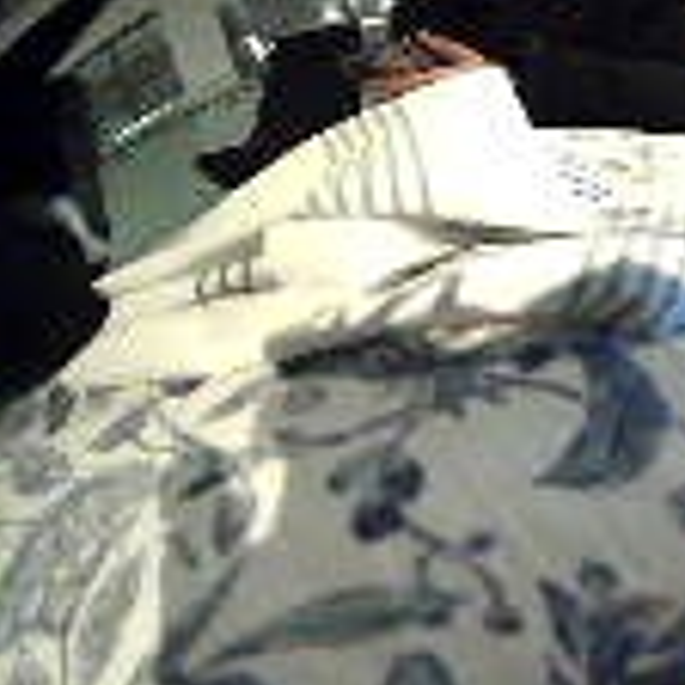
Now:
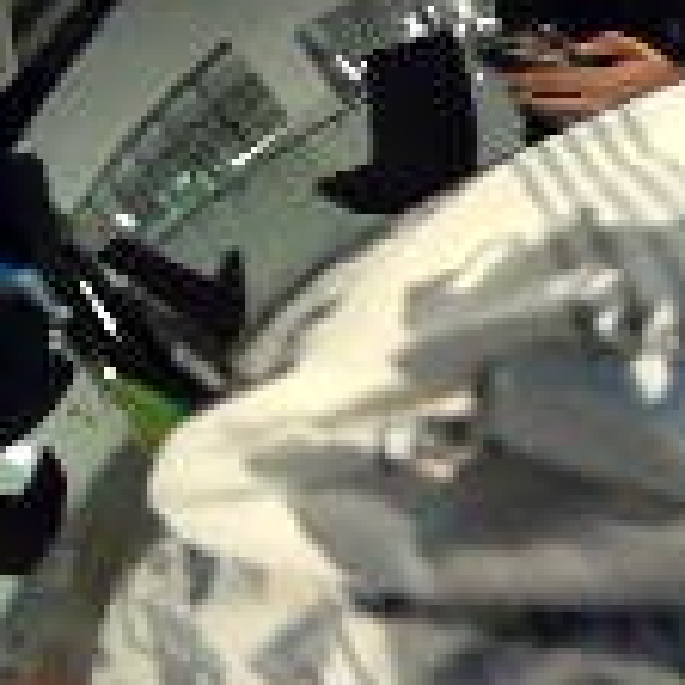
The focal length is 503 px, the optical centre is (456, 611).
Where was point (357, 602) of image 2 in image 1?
[169, 391]
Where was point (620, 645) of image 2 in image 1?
[326, 372]
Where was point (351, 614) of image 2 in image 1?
[165, 399]
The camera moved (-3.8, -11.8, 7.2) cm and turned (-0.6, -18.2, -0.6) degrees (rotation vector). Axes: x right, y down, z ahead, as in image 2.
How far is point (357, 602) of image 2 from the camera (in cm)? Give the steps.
In image 1: (169, 391)
Lens distortion: too large to triangulate
Estimated depth ~ 18.7 cm
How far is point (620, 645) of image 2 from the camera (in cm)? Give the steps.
In image 1: (326, 372)
Lens distortion: too large to triangulate
Estimated depth ~ 13.6 cm
